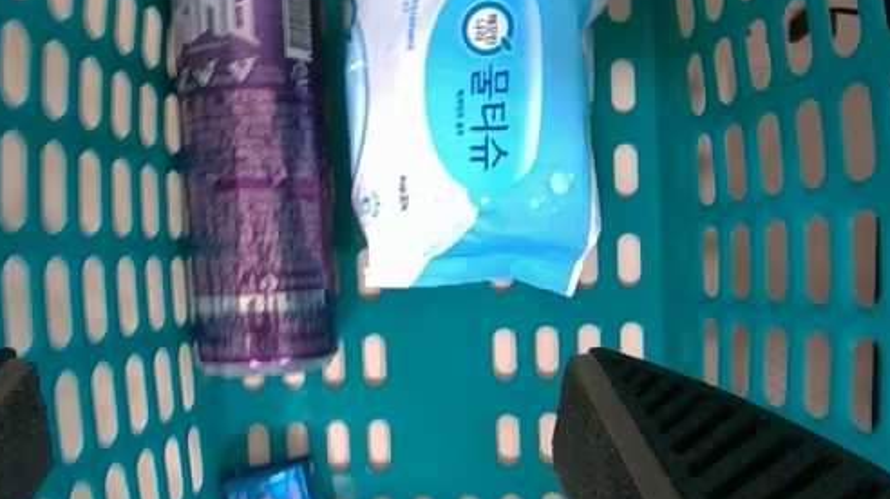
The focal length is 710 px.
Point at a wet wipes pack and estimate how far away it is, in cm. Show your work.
Position in the image: (469, 15)
Endpoints: (345, 84), (591, 91)
Size in the image = sqrt((591 - 345)**2 + (91 - 84)**2) = 246 px
Real size ~ 8.9 cm
Distance from the camera = focal length * real size / size in the image = 710 * 8.9 / 246 = 25.7 cm
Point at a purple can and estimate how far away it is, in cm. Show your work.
Position in the image: (245, 2)
Endpoints: (183, 160), (326, 150)
Size in the image = sqrt((326 - 183)**2 + (160 - 150)**2) = 143 px
Real size ~ 5.3 cm
Distance from the camera = focal length * real size / size in the image = 710 * 5.3 / 143 = 26.3 cm
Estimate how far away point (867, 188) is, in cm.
18.5
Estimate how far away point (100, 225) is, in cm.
22.6
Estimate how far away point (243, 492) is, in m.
0.29
